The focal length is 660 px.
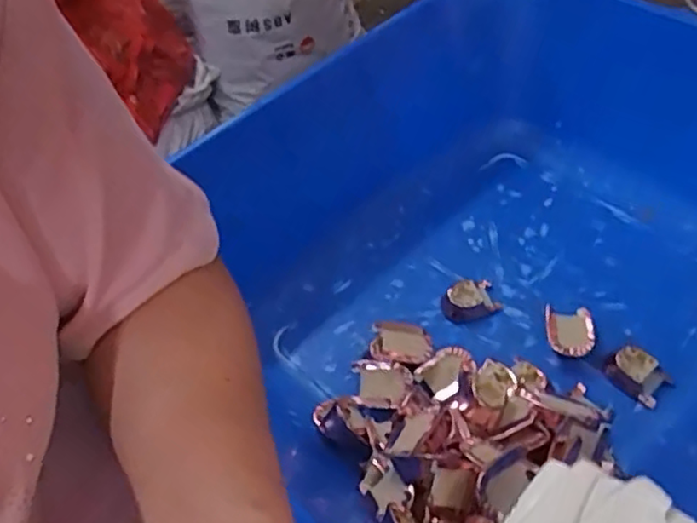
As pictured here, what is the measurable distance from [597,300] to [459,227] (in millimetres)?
164

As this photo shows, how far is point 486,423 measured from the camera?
51.4 cm

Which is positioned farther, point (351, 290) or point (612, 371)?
point (351, 290)

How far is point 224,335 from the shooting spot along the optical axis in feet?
0.976

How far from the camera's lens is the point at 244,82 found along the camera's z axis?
1433 millimetres

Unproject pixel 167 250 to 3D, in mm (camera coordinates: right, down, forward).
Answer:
(-78, -5, 287)

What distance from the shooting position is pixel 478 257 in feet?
2.308

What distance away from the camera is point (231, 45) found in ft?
4.541

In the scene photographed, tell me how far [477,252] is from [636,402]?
0.218m

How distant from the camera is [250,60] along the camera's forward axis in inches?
55.25

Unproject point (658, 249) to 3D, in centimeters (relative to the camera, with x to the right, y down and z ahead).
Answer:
(32.1, -1.3, 68.9)

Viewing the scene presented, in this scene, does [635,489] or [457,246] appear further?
[457,246]

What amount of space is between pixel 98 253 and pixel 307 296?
0.431 meters

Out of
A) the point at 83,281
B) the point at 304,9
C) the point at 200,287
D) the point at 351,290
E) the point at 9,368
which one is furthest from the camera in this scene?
the point at 304,9

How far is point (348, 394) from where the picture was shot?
604mm

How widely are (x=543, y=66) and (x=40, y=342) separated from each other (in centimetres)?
72.4

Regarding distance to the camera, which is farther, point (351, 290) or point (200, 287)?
point (351, 290)

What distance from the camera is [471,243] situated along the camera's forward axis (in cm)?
71.5

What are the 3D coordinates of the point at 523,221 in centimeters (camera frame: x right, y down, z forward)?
(19.0, -4.4, 72.2)

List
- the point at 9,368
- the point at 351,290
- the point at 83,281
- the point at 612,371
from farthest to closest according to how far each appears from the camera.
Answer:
the point at 351,290, the point at 612,371, the point at 83,281, the point at 9,368

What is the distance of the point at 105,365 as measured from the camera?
0.988ft

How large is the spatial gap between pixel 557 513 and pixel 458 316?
1.253 feet

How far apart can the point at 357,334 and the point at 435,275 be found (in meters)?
0.105
